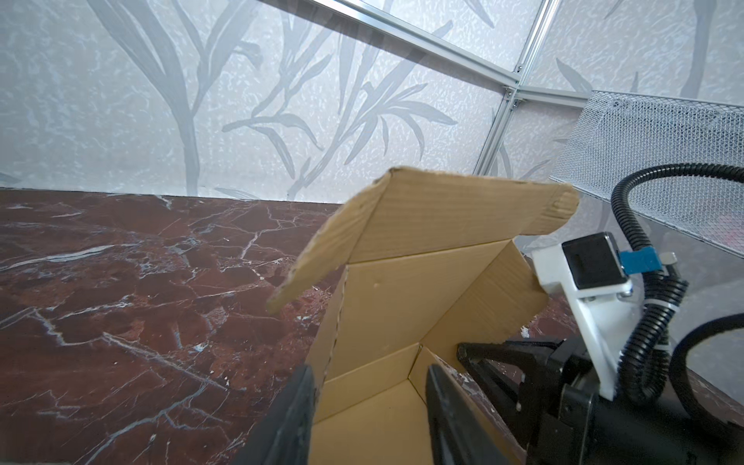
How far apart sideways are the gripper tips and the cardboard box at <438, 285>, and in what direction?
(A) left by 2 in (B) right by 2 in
B
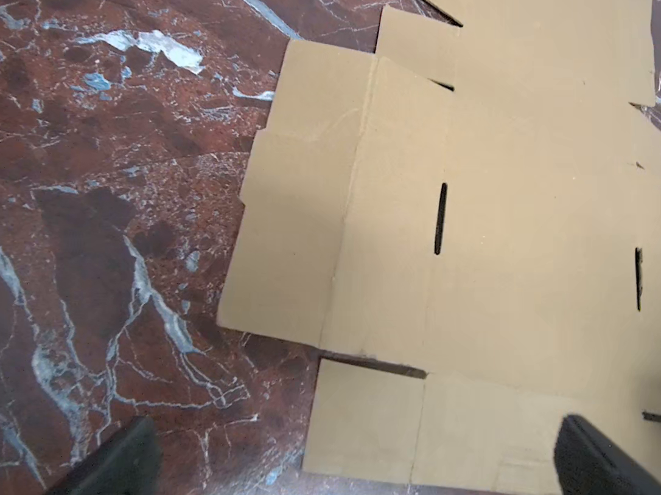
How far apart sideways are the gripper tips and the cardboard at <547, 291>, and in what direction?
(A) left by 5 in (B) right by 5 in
B
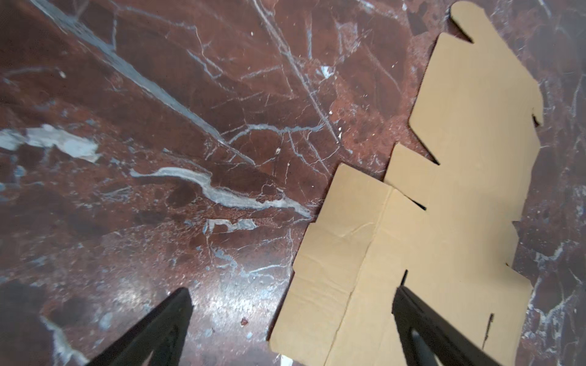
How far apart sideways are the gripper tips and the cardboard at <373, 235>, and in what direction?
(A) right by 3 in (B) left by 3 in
A
